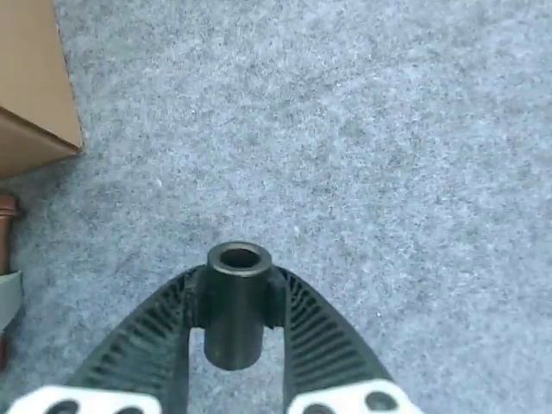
**Question:** whether the spot at (69, 340) is farther from the viewer than the dark sleeve seen at (235, 323)
Return a boolean.
**Answer:** true

**Question:** whats closer to the camera the spot at (228, 394) or the spot at (376, 390)
**Answer:** spot at (376, 390)

**Question:** depth of the spot at (255, 53)
Measure in centimeters.
**Answer:** 17.3

**Question:** Checking: how far is the spot at (544, 102) from my camera right now (centimeters)?
**Answer:** 15.4

**Question:** More than 10 centimetres between the camera and the spot at (56, 170)? Return a boolean.
**Answer:** true

**Question:** Tell me how far into the scene the spot at (66, 324) sits, measured from the camera. Measure in centimeters.
**Answer:** 16.3

**Question:** How far does the spot at (66, 324) sit from the spot at (69, 340) (centimeters)?
**Answer:** 0.6

